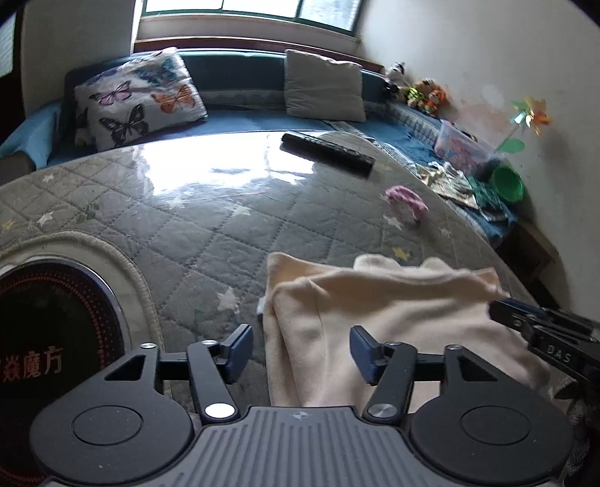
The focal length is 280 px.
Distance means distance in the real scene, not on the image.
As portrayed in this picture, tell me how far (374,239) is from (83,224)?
329mm

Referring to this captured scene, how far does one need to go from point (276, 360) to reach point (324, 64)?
1858mm

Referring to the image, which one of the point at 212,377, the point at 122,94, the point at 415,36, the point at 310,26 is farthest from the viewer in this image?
the point at 310,26

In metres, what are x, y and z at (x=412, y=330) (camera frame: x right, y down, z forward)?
(0.088, 0.053, 0.205)

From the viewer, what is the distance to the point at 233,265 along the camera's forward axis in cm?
24.1

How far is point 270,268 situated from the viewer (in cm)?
21.6

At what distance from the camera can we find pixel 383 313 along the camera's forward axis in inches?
8.34

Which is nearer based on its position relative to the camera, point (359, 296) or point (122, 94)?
point (359, 296)

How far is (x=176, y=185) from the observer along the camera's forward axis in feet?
0.99

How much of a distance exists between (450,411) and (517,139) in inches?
68.90

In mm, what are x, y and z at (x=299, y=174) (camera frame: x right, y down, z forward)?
(-4, -124, 374)

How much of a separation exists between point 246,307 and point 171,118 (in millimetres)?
1255

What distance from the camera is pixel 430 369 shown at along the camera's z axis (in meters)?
0.09

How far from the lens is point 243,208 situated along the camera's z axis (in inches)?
11.71

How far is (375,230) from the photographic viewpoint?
1.049ft

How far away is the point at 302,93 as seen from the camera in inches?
60.09

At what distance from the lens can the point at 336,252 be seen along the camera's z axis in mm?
279

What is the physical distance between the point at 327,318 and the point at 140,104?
4.318 ft

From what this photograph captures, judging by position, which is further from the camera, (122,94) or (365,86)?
(365,86)

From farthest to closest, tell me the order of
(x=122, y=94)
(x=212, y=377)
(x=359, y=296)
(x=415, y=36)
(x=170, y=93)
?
(x=415, y=36), (x=170, y=93), (x=122, y=94), (x=359, y=296), (x=212, y=377)

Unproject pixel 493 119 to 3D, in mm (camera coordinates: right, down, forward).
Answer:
(1263, -947, 1325)

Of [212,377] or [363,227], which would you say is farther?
[363,227]

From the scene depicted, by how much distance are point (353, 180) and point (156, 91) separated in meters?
1.20
